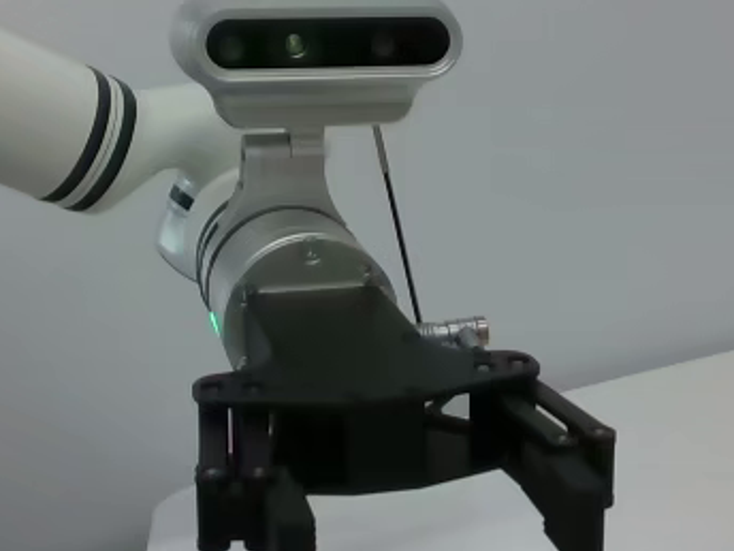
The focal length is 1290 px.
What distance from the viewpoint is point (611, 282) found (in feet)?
2.933

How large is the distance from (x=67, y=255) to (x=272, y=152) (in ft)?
1.339

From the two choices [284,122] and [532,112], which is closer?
[284,122]

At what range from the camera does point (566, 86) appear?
2.846 ft

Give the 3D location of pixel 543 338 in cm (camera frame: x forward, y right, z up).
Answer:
(89.5, 12.2, -4.3)

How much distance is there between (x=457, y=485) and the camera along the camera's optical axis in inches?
28.77

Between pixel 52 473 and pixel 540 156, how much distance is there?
0.390 metres

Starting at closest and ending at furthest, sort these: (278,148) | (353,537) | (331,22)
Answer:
(331,22), (278,148), (353,537)

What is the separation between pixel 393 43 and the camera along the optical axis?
1.365 ft

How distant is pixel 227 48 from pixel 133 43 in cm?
42.9

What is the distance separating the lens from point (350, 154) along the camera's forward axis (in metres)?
0.859

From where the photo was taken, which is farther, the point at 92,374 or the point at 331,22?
the point at 92,374

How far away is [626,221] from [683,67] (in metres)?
0.111

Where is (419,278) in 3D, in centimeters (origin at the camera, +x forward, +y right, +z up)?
(88.0, 3.6, -0.2)

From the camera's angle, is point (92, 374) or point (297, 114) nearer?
point (297, 114)

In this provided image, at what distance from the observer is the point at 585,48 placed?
0.864 metres

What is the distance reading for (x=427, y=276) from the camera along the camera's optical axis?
2.887 feet

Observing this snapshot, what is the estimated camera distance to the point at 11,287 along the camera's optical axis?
2.776ft

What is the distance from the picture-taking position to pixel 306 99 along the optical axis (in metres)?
0.430

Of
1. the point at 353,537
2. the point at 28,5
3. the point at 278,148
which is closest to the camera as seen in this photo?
the point at 278,148

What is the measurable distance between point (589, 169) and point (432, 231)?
0.381 ft

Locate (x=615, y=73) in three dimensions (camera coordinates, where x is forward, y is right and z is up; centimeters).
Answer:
(87.0, 16.8, 13.7)

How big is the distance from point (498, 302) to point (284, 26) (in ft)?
1.627
